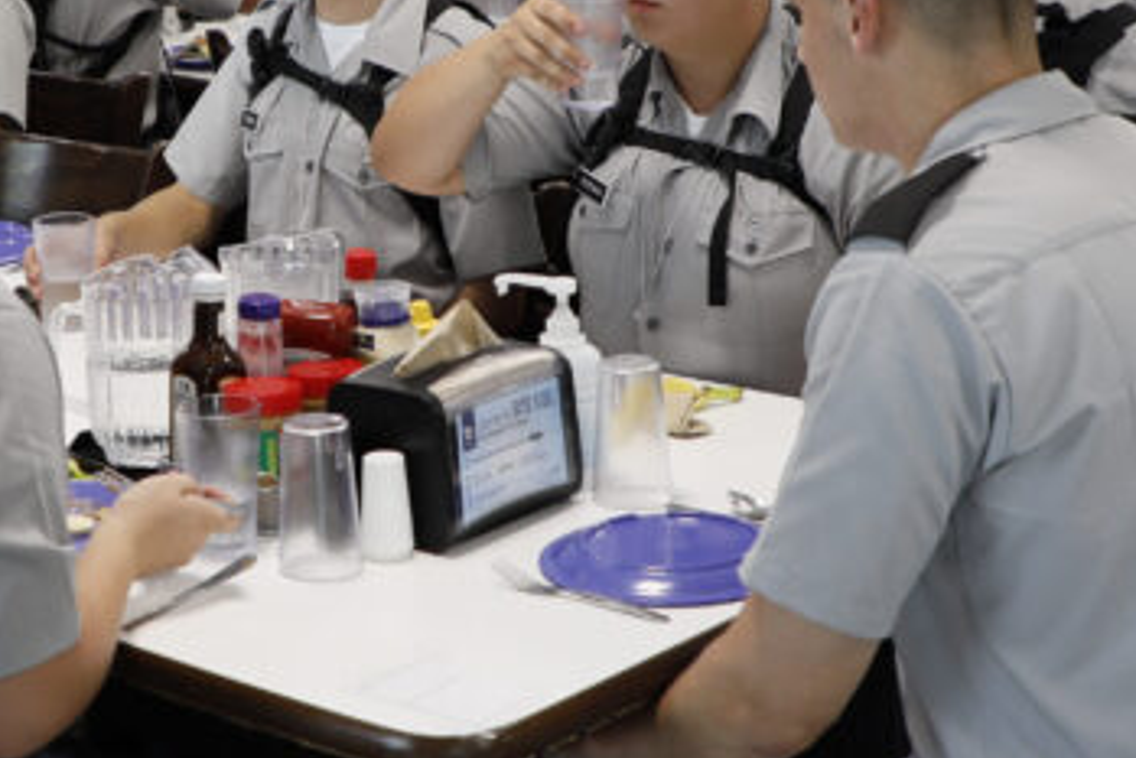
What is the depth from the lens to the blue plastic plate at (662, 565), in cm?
215.8
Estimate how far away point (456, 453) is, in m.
2.230
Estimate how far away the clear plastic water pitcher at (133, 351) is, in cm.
271.0
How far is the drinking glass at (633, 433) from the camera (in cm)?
236.5
